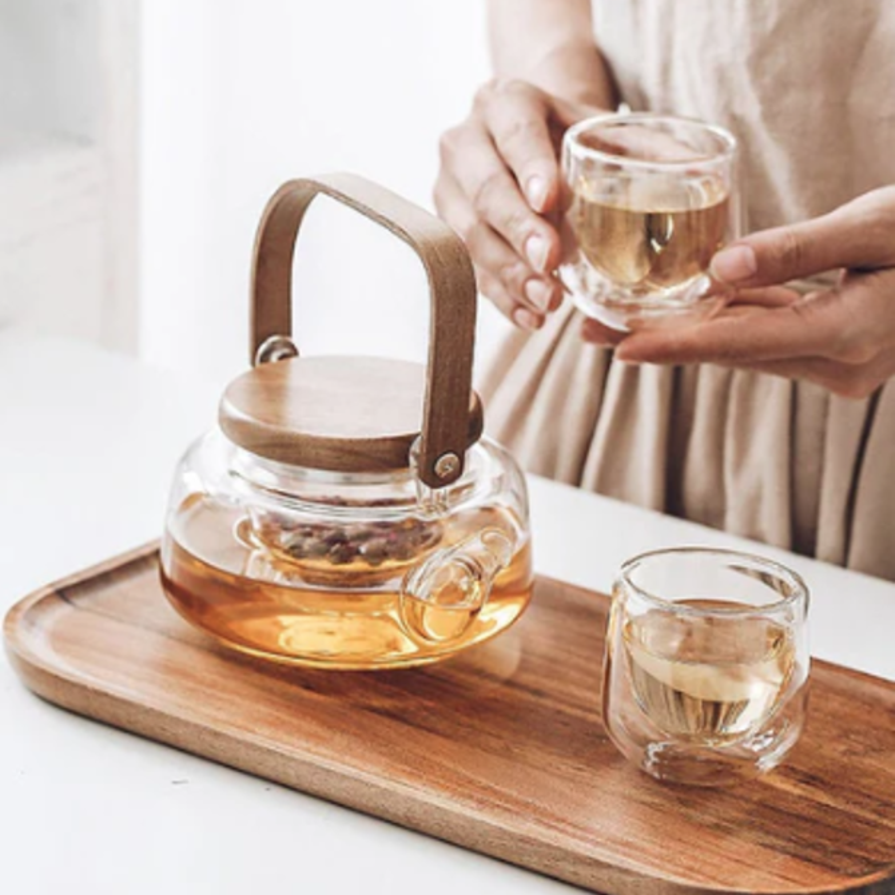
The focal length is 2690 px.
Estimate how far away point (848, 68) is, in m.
1.22
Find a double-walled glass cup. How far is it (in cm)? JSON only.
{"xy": [707, 665], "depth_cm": 92.1}
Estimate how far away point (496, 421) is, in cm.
134.1
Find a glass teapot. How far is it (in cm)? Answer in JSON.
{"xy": [350, 478], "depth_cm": 98.2}
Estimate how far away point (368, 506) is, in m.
0.99
